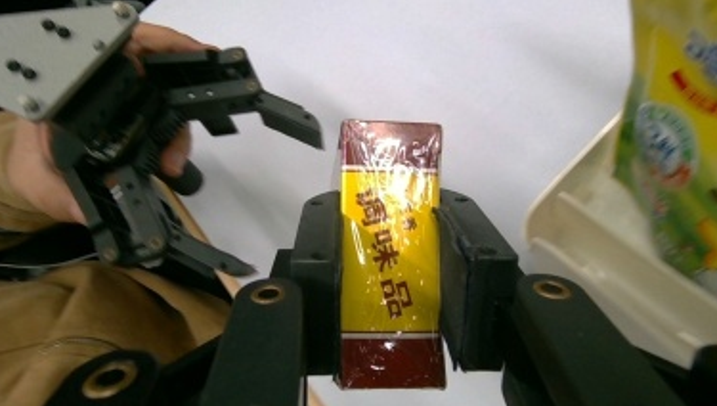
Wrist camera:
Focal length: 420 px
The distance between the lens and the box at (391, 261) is 0.09 meters.
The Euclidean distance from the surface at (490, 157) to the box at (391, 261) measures 0.24 meters.
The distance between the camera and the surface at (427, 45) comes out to 0.37 meters.
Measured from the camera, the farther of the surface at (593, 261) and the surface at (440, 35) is the surface at (440, 35).
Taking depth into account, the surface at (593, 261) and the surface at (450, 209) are 0.20 meters apart.
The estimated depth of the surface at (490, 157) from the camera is 0.31 meters.
